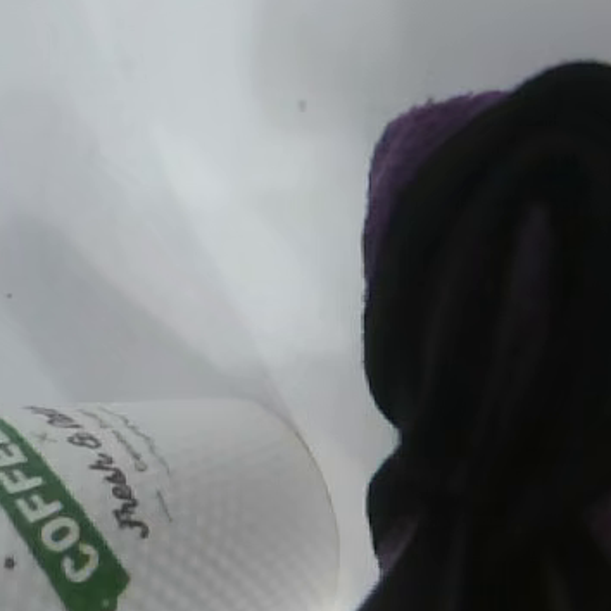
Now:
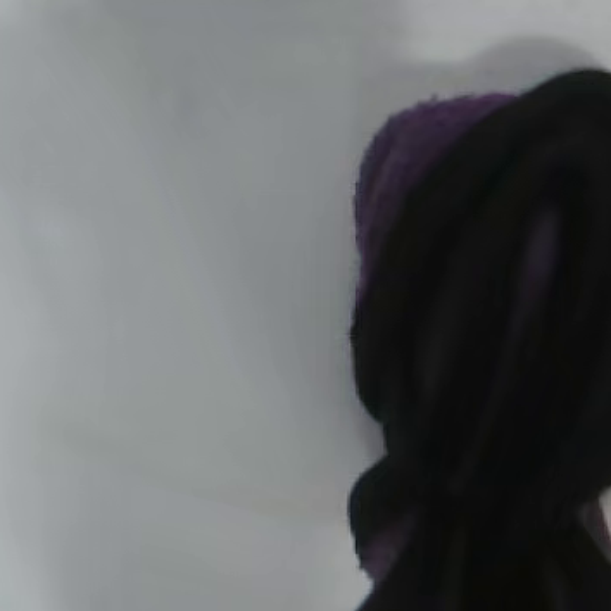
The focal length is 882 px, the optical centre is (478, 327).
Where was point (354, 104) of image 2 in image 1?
out of view
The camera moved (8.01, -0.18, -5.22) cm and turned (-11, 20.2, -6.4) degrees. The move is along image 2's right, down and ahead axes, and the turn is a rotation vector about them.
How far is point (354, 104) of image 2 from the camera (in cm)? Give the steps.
Same point in image 1: out of view, so can't triangulate
Depth by eye ≈ 15.8 cm
